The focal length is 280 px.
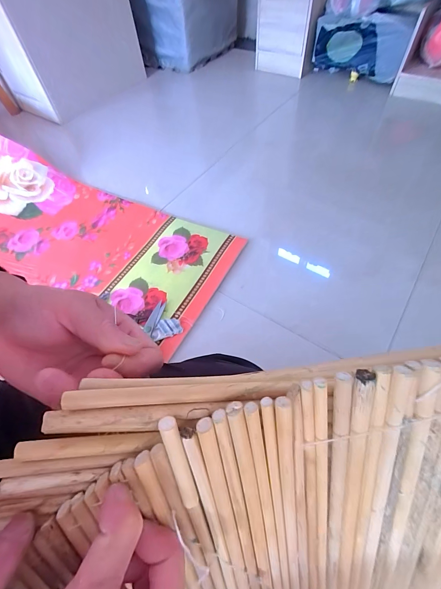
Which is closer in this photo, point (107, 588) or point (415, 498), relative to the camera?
point (107, 588)

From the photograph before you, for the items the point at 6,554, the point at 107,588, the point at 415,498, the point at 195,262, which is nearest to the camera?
the point at 107,588

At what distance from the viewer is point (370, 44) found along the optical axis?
129.3 cm

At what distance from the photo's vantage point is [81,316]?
0.179m

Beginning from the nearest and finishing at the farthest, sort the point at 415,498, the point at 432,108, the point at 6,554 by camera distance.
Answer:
1. the point at 6,554
2. the point at 415,498
3. the point at 432,108

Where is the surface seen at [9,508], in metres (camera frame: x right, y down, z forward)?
(-0.109, 0.110, 0.145)

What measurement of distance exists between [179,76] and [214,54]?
334mm

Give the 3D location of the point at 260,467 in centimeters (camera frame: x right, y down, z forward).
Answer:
(2.0, 8.6, 14.0)

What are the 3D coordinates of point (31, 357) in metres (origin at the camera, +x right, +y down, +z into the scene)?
(-0.129, 0.043, 0.193)

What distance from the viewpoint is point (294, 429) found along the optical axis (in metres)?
0.132

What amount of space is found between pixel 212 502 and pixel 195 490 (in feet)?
0.046

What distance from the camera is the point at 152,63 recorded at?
1.672 meters

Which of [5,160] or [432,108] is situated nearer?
[5,160]

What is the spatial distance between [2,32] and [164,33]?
2.606 ft

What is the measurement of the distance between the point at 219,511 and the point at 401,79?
179.1 cm

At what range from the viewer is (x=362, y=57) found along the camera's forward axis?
1358 millimetres

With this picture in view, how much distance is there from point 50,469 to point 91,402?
4.4 cm

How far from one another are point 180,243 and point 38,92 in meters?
1.136

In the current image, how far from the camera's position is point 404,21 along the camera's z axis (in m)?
1.181

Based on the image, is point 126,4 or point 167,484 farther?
point 126,4

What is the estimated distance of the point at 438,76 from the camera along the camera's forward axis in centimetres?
129.2

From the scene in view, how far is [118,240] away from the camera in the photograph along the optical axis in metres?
0.931

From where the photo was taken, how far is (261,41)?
1566 millimetres
